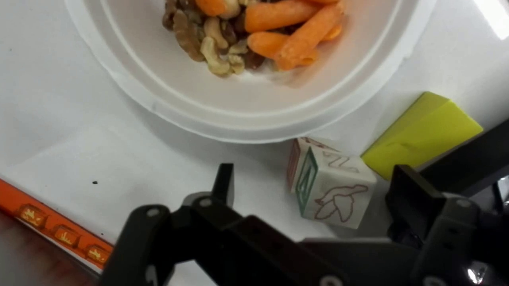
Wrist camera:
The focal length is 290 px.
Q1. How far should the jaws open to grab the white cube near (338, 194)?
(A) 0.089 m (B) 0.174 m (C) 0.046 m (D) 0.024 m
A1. C

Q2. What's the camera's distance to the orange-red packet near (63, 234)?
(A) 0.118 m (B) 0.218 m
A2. B

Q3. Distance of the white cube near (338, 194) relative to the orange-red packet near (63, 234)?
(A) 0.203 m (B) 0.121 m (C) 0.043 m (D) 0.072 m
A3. A

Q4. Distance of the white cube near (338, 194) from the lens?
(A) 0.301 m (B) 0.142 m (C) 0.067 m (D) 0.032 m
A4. B

